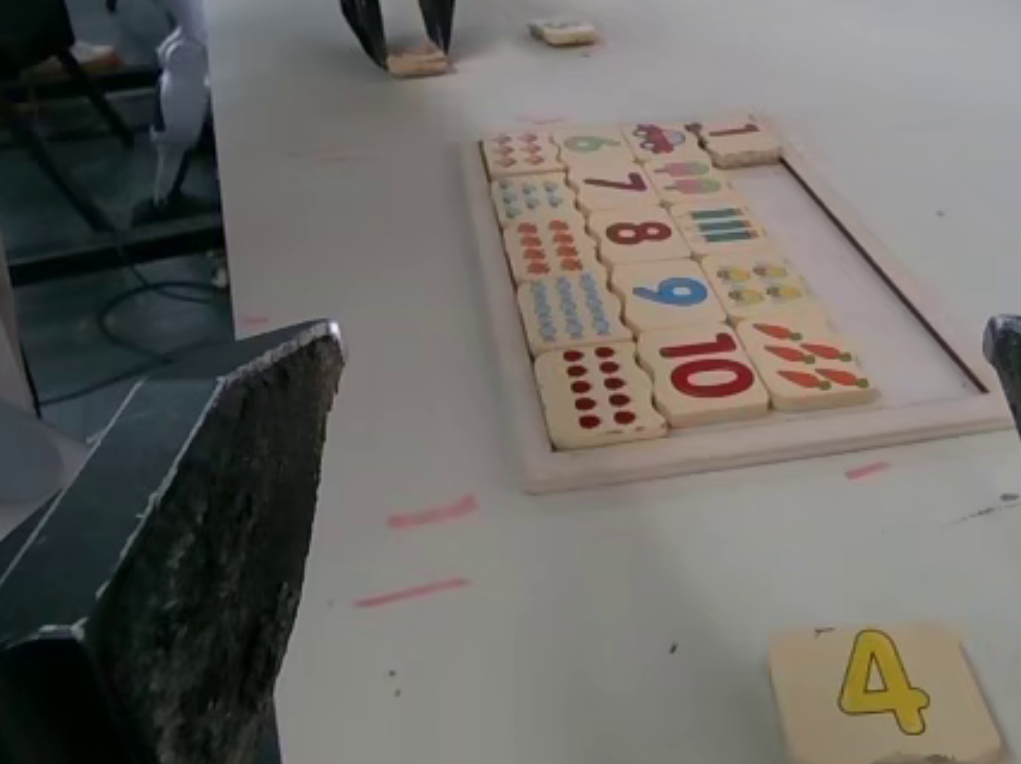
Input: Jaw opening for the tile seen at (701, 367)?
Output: 0.026 metres
